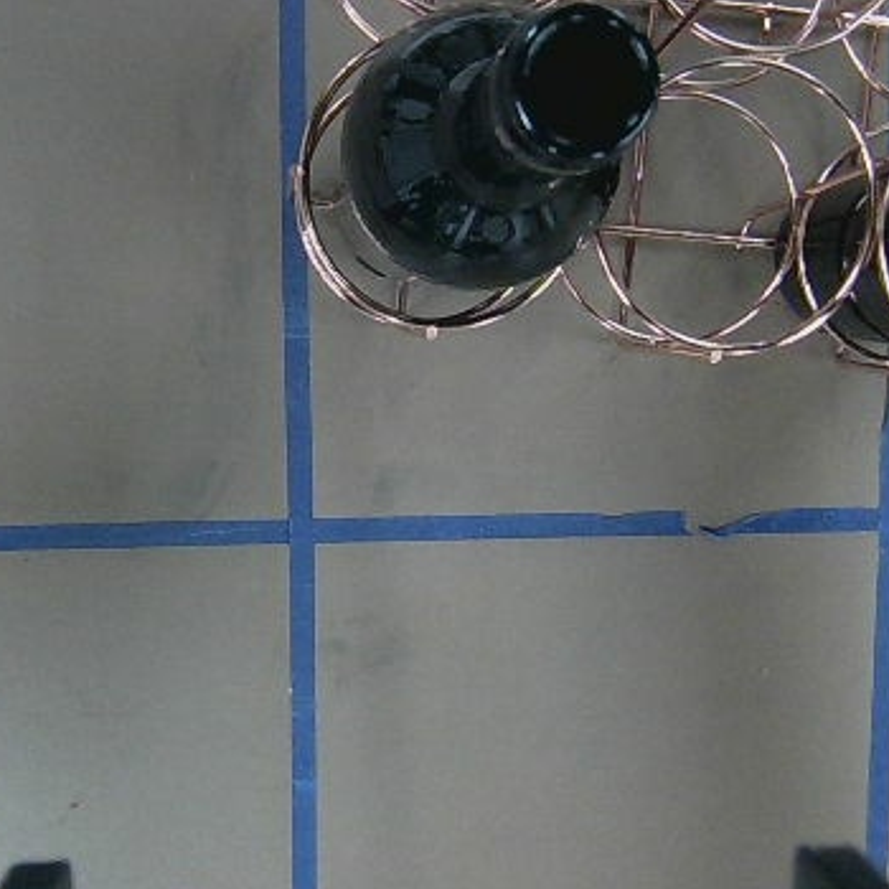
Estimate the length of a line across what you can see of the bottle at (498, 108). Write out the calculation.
True size ≈ 6.8 cm
Opposite edges: (494, 10), (506, 286)
Size in the image = sqrt((506 - 494)^2 + (286 - 10)^2) = 276 px
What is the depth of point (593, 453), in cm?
46.4
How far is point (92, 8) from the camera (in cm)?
43.8
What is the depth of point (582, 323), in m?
0.459
